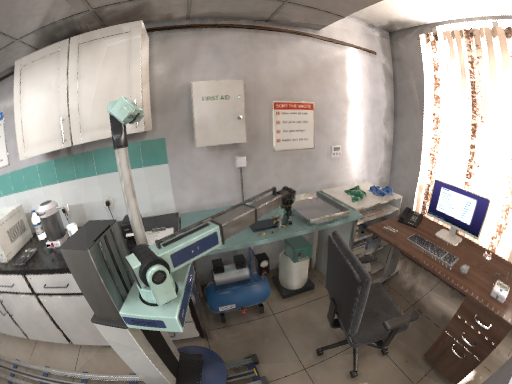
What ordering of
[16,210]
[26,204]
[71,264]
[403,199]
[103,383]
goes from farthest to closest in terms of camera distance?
1. [403,199]
2. [26,204]
3. [16,210]
4. [103,383]
5. [71,264]

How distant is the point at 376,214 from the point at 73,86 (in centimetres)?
248.4

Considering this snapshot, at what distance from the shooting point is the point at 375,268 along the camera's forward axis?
6.672ft

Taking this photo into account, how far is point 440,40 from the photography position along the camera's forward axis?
1100 millimetres

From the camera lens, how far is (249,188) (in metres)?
1.82

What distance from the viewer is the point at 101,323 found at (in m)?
0.60

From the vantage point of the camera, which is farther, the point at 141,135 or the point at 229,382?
the point at 141,135

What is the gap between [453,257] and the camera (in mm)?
1015

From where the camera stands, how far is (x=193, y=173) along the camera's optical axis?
163.3cm

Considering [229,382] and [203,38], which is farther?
[203,38]

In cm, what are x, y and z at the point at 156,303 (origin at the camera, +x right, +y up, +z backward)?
(-35.8, -40.1, -66.0)

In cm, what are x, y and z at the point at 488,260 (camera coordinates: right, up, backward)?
(170.4, -50.2, -88.6)

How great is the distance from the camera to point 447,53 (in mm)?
1097

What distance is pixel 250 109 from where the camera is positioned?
162.1 cm

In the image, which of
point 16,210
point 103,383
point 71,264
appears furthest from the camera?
point 16,210

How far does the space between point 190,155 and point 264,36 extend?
113.7 centimetres

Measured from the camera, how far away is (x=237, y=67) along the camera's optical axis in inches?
58.40

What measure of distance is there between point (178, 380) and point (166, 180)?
139.8cm

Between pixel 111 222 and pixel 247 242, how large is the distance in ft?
2.48

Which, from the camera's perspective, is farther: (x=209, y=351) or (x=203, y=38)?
(x=203, y=38)

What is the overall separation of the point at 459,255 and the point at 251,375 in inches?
66.75

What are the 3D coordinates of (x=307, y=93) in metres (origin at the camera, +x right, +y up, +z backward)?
(0.445, 0.850, -1.723)

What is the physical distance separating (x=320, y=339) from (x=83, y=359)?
1975 millimetres
